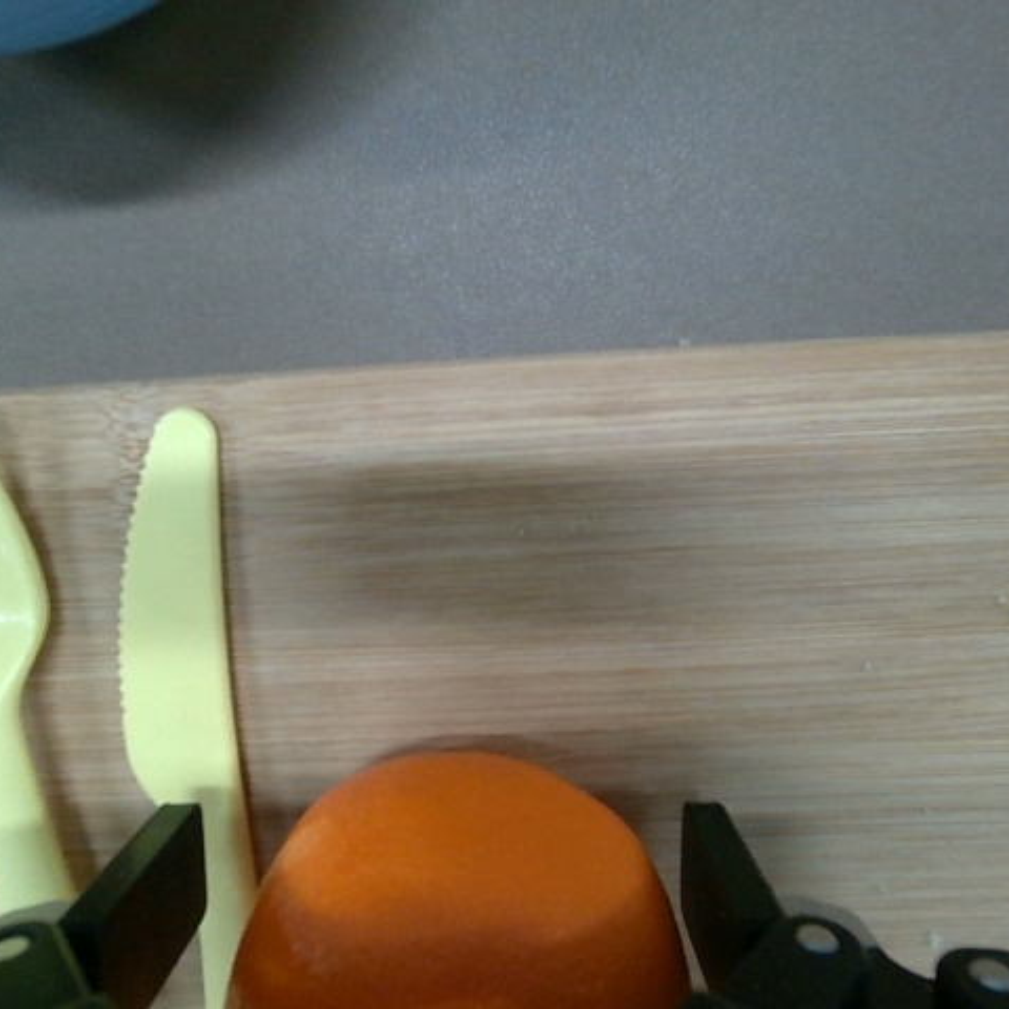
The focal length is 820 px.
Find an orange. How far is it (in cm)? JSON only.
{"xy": [450, 881], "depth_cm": 11.7}
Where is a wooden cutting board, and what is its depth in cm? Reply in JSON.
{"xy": [833, 589], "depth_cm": 14.5}
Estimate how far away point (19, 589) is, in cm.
14.5
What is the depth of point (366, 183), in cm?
15.0
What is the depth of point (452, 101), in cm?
14.7
